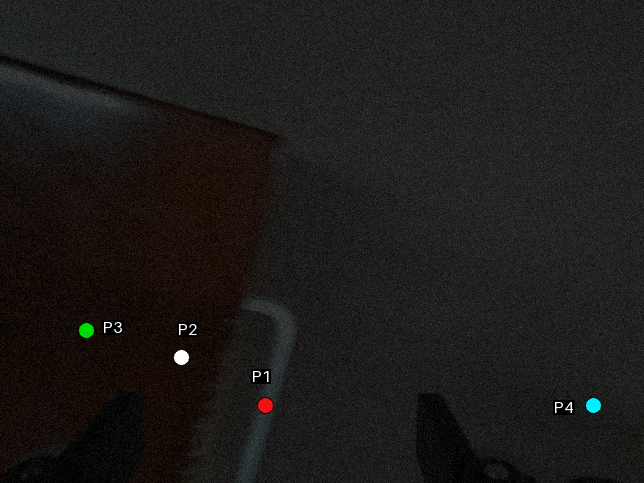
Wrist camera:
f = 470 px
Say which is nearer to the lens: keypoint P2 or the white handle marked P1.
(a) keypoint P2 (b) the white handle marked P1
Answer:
a
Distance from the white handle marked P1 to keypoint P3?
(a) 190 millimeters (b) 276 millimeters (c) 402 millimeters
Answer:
b
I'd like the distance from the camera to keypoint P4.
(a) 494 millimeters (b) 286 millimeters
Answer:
a
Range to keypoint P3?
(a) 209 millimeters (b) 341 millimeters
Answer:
a
